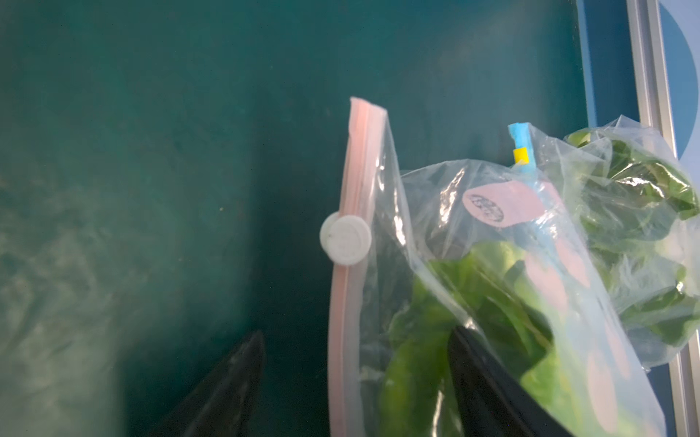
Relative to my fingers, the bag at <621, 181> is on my right.
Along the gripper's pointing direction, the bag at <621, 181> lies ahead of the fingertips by 17.1 cm.
